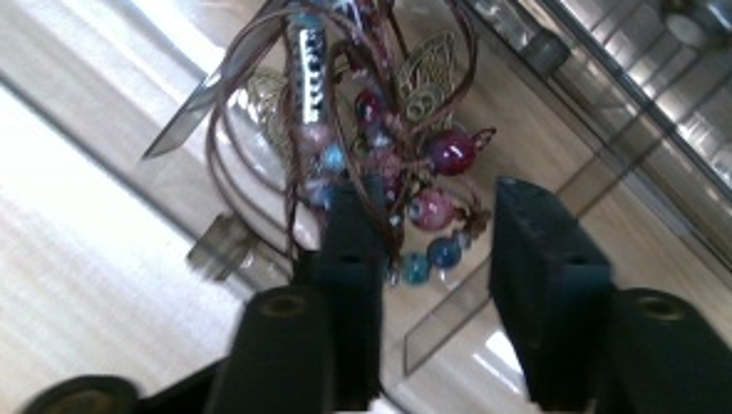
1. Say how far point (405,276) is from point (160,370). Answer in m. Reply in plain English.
Approximately 0.102 meters.
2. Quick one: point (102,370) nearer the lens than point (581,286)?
No
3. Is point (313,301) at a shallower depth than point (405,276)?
Yes
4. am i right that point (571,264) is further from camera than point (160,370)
No
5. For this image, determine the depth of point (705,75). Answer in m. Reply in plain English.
Approximately 0.149 meters.
